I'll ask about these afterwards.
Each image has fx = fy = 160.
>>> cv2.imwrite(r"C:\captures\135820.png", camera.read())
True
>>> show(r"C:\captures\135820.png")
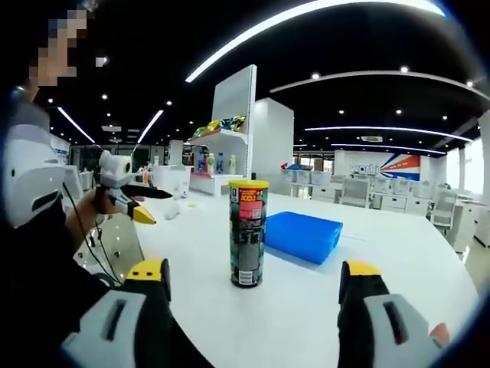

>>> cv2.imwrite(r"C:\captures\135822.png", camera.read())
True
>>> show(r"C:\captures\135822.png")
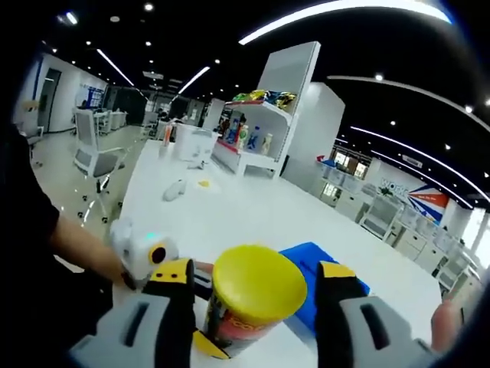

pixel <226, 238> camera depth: 444 mm
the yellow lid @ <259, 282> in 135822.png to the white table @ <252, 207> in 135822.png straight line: 610 mm
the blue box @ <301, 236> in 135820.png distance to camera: 382 mm
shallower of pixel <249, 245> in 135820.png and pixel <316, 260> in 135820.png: pixel <249, 245> in 135820.png
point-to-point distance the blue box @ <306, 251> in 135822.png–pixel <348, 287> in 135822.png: 385 mm
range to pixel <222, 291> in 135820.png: 256 mm
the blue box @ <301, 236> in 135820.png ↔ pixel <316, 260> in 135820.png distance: 76 mm
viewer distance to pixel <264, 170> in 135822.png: 1487 mm
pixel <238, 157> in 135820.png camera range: 1502 mm
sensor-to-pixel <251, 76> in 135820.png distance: 1386 mm
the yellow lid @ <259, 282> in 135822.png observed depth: 93 mm
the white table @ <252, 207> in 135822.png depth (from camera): 702 mm
